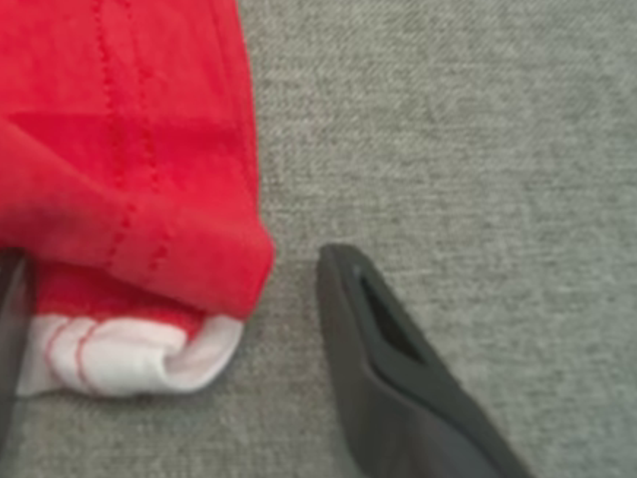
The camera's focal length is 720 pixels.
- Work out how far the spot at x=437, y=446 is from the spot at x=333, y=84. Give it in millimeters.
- Roughly 59 mm in a straight line.
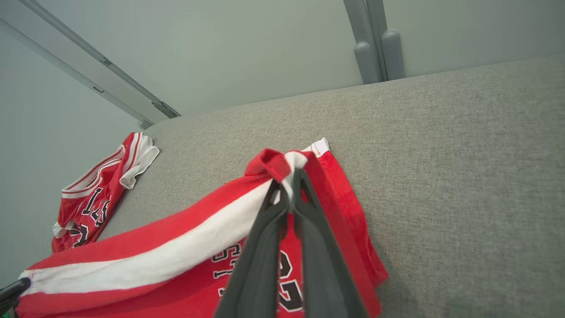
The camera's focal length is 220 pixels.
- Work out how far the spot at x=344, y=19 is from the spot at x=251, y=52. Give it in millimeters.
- Roughly 262 mm in a straight line.
